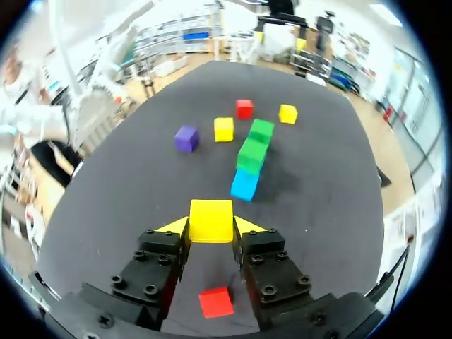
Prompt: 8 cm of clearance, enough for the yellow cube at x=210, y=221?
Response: Yes.

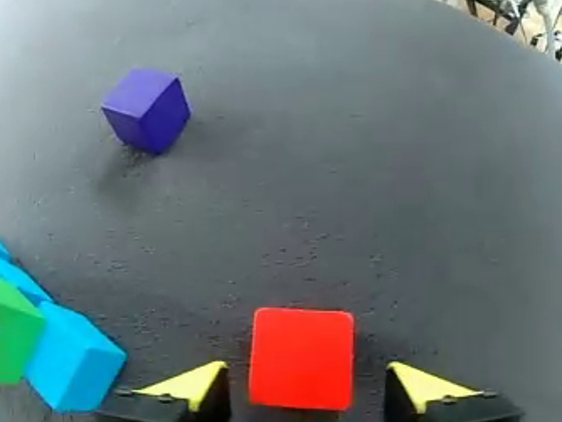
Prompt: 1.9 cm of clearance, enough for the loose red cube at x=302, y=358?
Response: No.

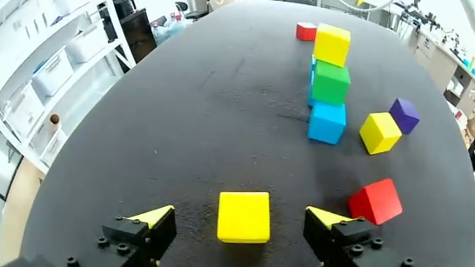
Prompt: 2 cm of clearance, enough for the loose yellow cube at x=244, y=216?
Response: No.

